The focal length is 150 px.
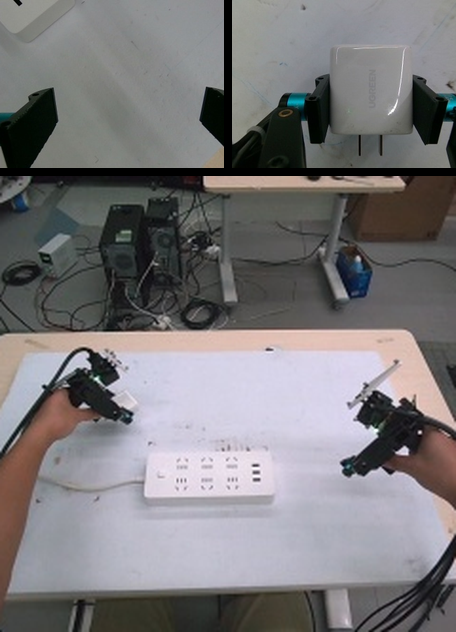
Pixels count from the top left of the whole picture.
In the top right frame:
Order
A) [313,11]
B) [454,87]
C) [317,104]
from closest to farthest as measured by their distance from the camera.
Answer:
[317,104] → [454,87] → [313,11]

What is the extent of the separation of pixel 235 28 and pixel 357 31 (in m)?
0.117

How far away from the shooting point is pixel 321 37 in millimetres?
143

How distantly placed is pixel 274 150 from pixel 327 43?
0.108 m

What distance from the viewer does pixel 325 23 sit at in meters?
0.145

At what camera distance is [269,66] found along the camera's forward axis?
0.475 ft

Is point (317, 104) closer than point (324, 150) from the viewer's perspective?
Yes

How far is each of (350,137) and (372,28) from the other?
10.0 cm

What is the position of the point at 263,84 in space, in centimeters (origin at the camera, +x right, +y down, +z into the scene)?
(-7.3, 0.0, 14.3)

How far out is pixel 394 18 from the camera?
0.457 feet

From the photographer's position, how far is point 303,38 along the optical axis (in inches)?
5.71

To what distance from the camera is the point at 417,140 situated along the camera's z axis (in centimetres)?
12.3

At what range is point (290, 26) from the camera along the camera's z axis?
0.485 feet

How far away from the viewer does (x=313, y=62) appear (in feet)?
0.462

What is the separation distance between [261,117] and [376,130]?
107mm

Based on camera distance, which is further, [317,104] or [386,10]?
[386,10]

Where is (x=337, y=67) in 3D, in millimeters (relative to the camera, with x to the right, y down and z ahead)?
(-4, -9, 87)
